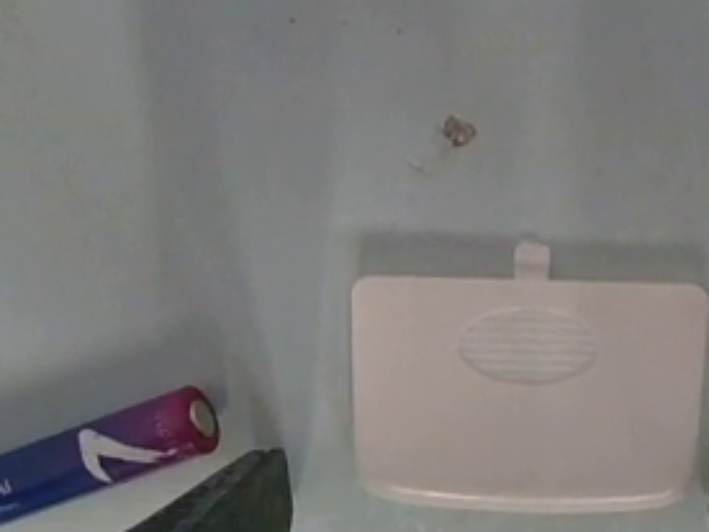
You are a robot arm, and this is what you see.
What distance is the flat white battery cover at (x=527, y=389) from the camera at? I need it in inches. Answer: The camera is 5.6 inches from the flat white battery cover at (x=527, y=389).
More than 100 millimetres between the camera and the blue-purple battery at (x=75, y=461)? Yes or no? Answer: Yes.
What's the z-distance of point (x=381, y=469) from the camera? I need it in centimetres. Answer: About 15.1 centimetres.
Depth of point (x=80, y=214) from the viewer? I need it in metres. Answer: Estimated at 0.145 metres.
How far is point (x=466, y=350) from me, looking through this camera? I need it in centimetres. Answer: 14.2 centimetres or so.
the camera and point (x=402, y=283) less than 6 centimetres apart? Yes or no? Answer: No.
